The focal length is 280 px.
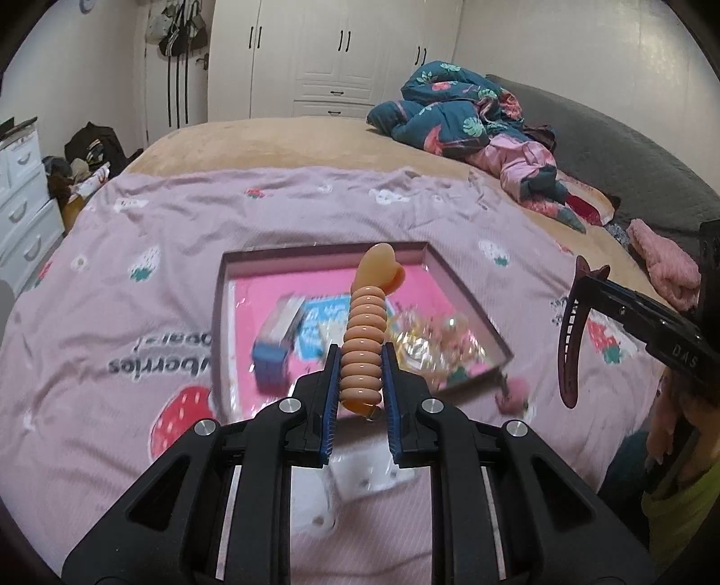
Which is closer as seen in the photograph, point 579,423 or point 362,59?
point 579,423

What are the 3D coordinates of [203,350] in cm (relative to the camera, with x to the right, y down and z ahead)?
(-16.4, 6.7, 25.2)

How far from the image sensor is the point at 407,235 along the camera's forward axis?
479 mm

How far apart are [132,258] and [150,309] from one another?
0.426 feet

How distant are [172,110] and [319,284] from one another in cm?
325.0

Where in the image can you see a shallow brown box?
(219, 315)

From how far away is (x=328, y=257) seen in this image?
1.254ft

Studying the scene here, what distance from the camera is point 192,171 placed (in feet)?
2.063

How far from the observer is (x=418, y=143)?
3.694 feet

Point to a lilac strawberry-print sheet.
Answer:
[113,315]

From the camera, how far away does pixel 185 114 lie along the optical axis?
2150mm

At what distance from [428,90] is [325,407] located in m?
1.485

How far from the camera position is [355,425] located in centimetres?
22.9

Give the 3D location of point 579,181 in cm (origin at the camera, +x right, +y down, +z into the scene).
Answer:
(130.1, -62.5, 116.3)

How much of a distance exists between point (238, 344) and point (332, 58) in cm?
267.1

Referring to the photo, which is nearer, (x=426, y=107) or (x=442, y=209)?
(x=442, y=209)

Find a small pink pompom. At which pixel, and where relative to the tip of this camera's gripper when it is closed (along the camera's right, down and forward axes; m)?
(511, 396), offset (0.160, 0.081, 0.114)

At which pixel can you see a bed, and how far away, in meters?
[315,149], 0.868 meters

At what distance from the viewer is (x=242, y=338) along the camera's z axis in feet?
0.921

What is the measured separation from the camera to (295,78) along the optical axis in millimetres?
1926

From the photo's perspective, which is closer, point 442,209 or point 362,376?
point 362,376

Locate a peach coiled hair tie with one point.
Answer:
(363, 351)
